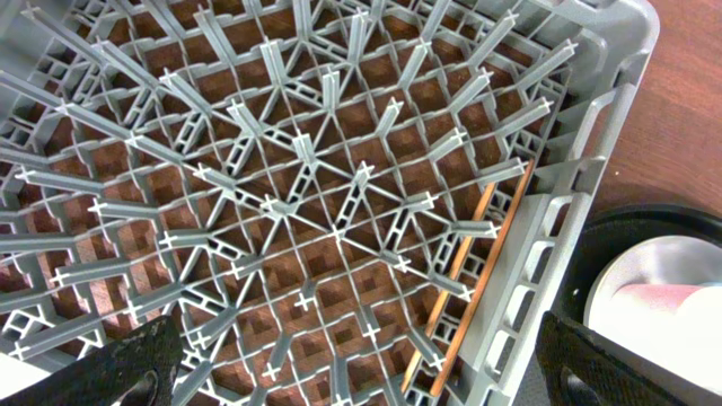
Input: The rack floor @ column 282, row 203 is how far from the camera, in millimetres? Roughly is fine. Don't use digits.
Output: three hundred thirty-five millimetres
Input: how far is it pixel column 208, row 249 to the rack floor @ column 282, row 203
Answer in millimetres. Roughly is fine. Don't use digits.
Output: seventy-nine millimetres
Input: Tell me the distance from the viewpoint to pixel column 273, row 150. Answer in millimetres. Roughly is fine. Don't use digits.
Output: three hundred fifty millimetres
